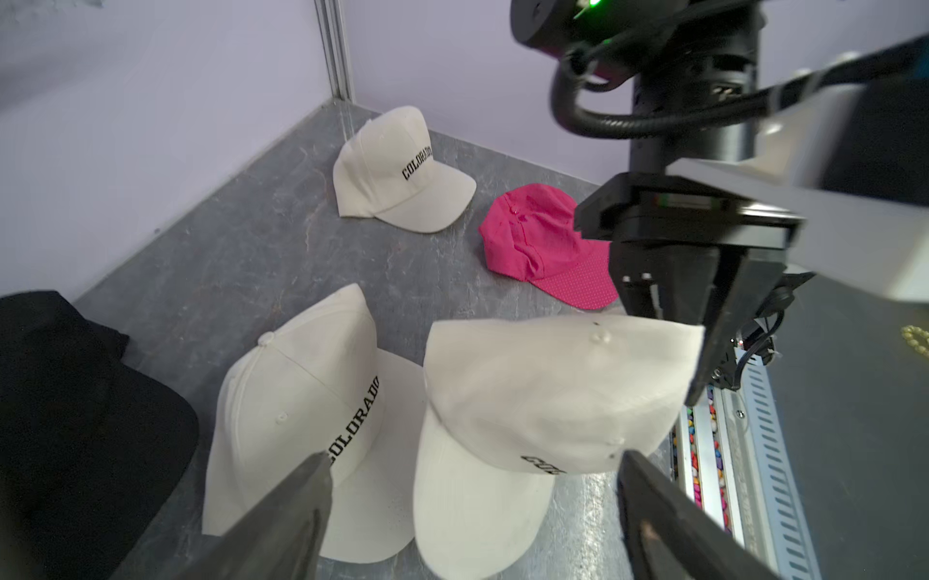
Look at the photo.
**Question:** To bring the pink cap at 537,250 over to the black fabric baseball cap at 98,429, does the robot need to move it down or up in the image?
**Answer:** down

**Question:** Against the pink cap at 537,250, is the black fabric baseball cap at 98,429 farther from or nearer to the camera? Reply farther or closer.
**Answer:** closer

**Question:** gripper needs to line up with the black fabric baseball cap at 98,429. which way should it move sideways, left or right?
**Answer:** left

